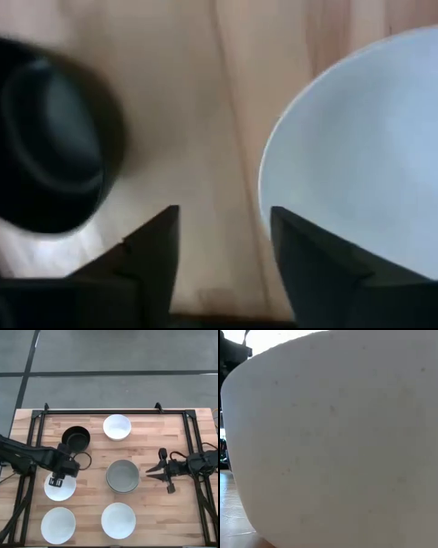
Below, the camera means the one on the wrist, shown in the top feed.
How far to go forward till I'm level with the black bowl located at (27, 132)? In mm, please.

184mm ahead.

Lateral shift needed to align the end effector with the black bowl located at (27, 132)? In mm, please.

Approximately 178mm to the left.

